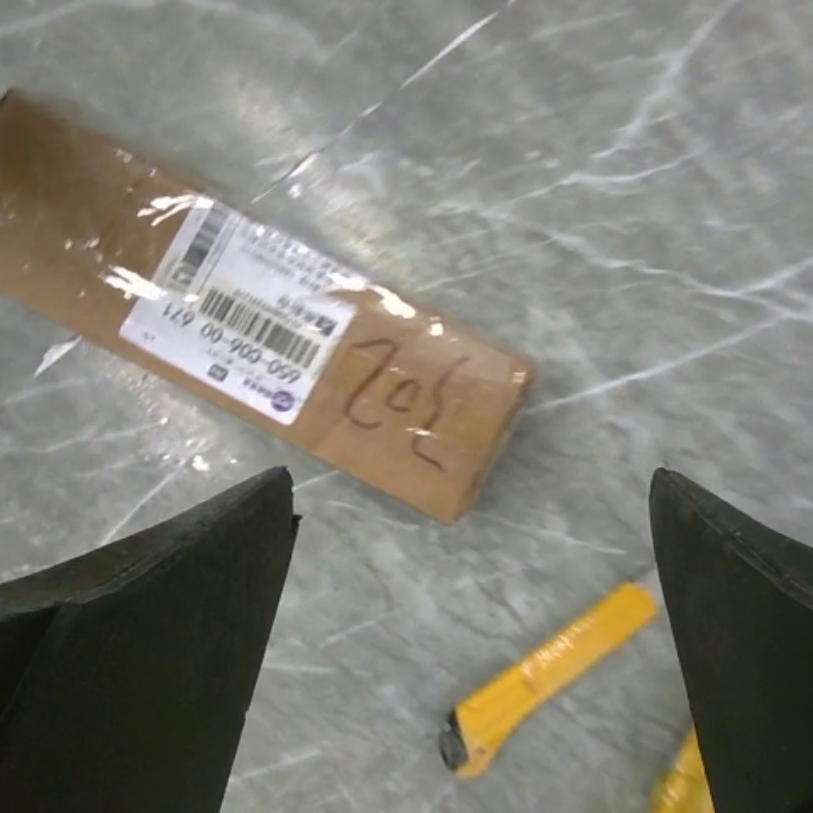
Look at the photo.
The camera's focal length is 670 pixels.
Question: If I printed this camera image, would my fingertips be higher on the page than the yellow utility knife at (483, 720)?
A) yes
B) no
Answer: A

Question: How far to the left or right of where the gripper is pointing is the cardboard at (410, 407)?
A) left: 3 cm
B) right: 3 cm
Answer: A

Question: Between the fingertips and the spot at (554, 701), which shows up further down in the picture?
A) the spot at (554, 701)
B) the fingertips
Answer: A

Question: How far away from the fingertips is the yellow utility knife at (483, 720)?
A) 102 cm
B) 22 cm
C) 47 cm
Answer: B

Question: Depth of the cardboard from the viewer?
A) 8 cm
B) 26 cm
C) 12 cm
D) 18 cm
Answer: B

